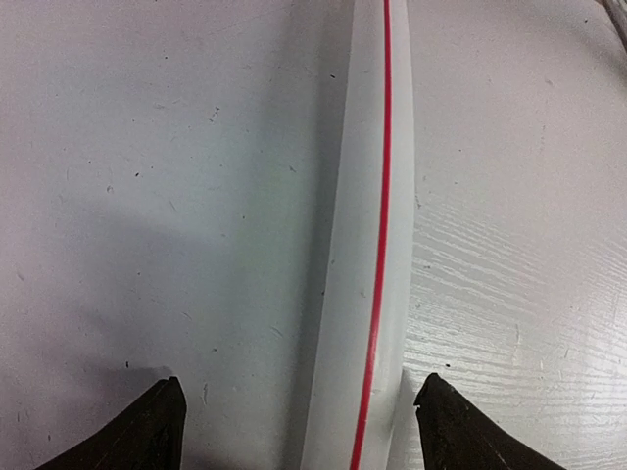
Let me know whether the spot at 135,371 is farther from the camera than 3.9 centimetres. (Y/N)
Y
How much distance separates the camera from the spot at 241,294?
Roughly 10.7 centimetres
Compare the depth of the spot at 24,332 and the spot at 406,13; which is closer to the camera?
The spot at 24,332
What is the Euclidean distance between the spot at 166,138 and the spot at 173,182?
Roughly 2.1 centimetres
